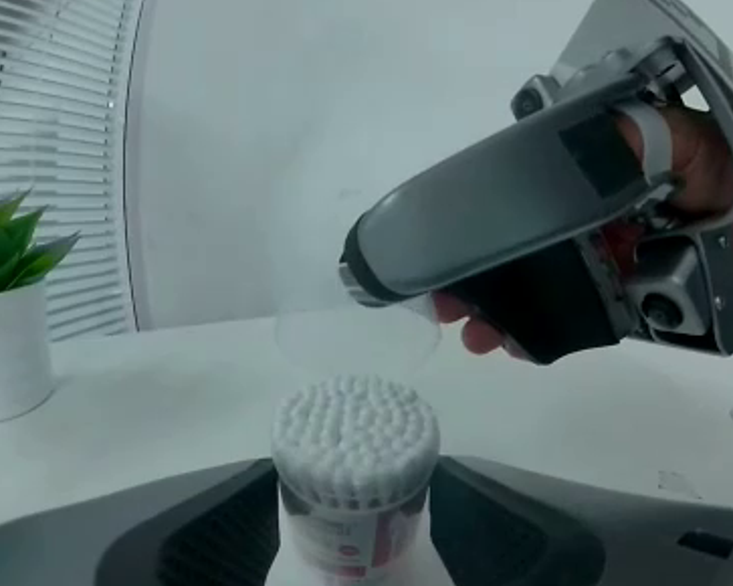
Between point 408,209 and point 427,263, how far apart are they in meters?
0.01

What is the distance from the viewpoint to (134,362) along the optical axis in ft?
0.93

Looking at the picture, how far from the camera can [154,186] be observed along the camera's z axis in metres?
0.51

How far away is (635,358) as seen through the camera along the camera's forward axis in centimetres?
33.3

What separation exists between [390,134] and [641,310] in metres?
0.60

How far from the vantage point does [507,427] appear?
0.23 meters

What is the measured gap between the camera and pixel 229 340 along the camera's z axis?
36.8 cm

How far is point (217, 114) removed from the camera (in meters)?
0.61

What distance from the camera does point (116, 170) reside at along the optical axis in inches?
17.59

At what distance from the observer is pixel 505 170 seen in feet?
0.20

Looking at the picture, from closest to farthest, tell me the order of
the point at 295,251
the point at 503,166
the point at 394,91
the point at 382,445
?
the point at 503,166, the point at 382,445, the point at 394,91, the point at 295,251

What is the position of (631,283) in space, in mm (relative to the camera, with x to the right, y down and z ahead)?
(105, -5, 99)

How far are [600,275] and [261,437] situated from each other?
229 mm

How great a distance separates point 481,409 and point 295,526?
0.22 metres

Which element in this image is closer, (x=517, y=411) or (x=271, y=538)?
(x=271, y=538)

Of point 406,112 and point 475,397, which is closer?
point 475,397

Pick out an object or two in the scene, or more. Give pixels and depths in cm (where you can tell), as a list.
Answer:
- cotton swab container (356, 490): 7.5 cm
- clear lid (356, 338)

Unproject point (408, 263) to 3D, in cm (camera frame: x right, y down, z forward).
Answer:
(1.0, -0.7, 7.3)
